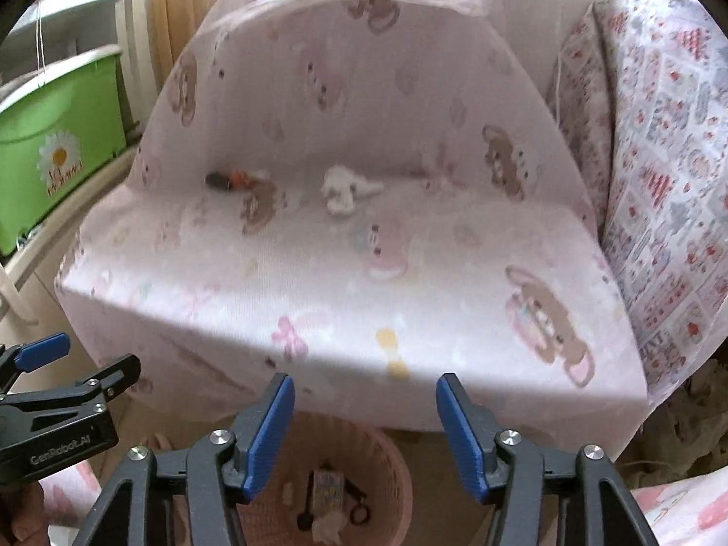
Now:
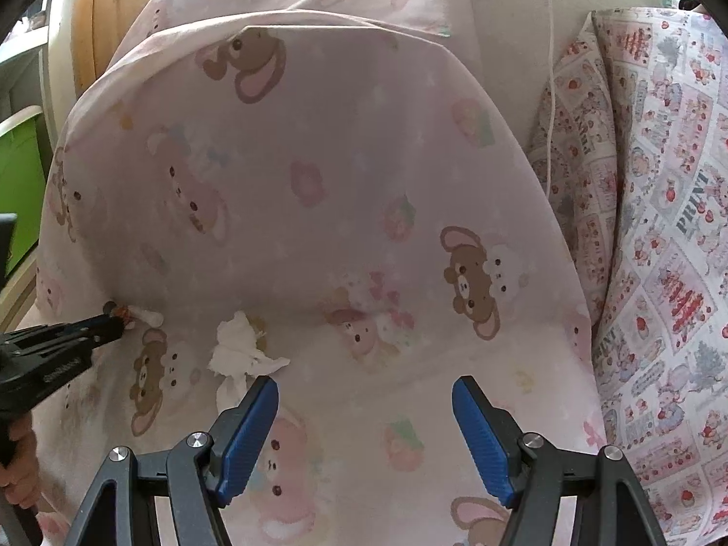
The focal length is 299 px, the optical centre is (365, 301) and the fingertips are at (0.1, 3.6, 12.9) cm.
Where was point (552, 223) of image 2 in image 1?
[562, 143]
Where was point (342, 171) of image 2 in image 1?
[425, 79]
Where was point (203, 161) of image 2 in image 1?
[338, 62]
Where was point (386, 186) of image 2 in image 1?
[451, 92]
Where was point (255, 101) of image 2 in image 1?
[379, 33]
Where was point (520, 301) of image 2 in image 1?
[539, 186]
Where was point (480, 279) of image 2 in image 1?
[509, 164]
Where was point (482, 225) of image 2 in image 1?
[510, 127]
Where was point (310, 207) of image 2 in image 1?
[404, 97]
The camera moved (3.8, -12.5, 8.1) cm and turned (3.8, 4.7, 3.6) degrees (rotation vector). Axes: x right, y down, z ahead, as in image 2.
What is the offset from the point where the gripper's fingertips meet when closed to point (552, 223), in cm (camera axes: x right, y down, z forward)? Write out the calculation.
Match in image 1: (562, 143)
Lens distortion: too large to triangulate
Depth by eye ≈ 18.5 cm
Right of the camera ≈ 13.9 cm
Down from the camera ≈ -5.8 cm
Offset = (right, down, depth) - fingertips = (13.9, -5.8, 18.5) - (0.1, 3.6, 12.9) = (13.8, -9.4, 5.6) cm
Is that point where the fingertips would close? no
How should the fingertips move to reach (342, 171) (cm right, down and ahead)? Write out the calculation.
Match in image 1: (425, 79)
Lens distortion: too large to triangulate
Depth by eye ≈ 15.5 cm
Right of the camera ≈ -1.3 cm
Down from the camera ≈ -7.2 cm
Offset = (right, down, depth) - fingertips = (-1.3, -7.2, 15.5) - (0.1, 3.6, 12.9) = (-1.4, -10.8, 2.6) cm
Is that point where the fingertips would close? no
